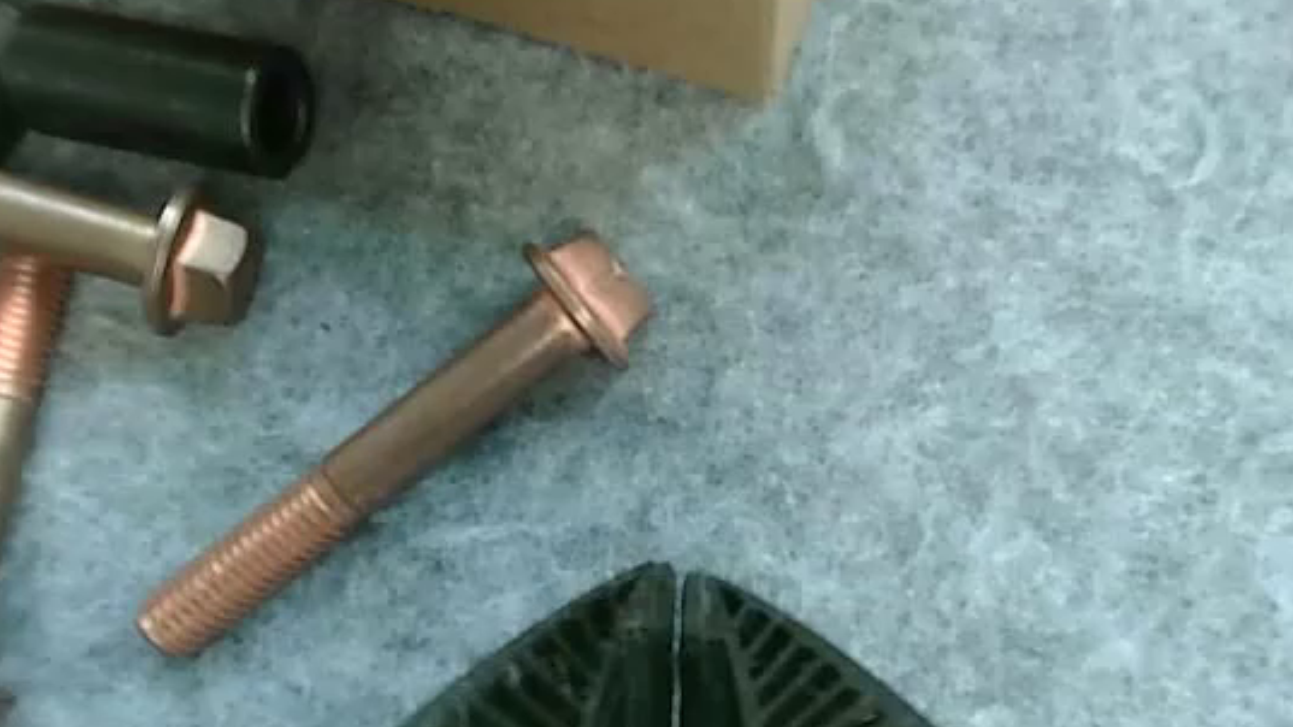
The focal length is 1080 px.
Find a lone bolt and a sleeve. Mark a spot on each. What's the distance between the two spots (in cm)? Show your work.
Lone bolt: at (398, 439), depth ≈ 13.9 cm
Sleeve: at (162, 90), depth ≈ 14.3 cm
Offset across the image ≈ 5.6 cm
Depth offset = 14.3 - 13.9 = 0.4 cm
Straight-line distance = √(offset across the image² + depth offset²) = √(5.6² + 0.4²) = 5.6 cm
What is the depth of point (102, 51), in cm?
14.5
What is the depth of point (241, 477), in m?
0.15
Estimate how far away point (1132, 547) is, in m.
0.14
